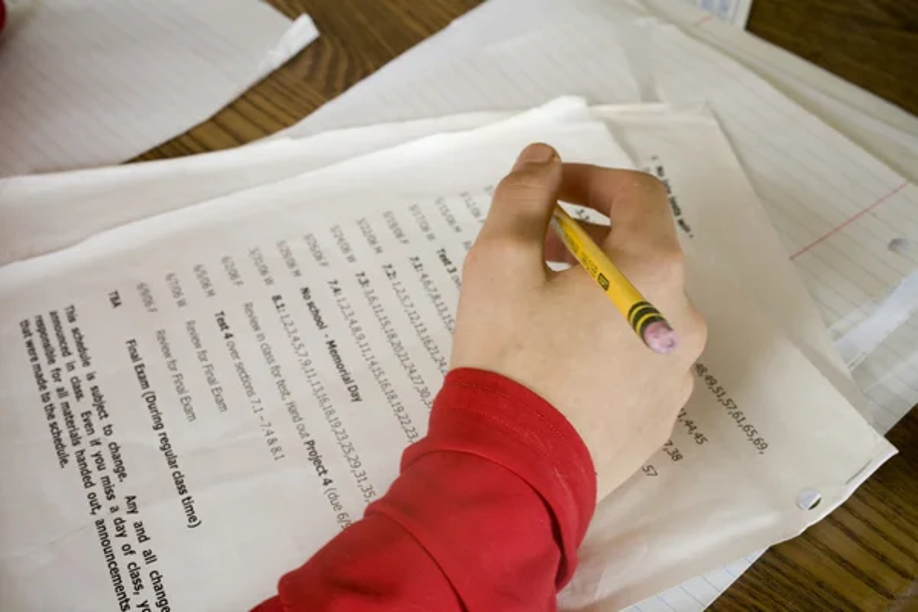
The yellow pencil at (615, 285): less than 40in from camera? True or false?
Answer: true
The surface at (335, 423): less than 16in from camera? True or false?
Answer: false
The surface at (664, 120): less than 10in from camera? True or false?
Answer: false
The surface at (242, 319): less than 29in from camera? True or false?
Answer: true
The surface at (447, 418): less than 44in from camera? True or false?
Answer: true
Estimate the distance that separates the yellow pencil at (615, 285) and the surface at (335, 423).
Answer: about 0.153m
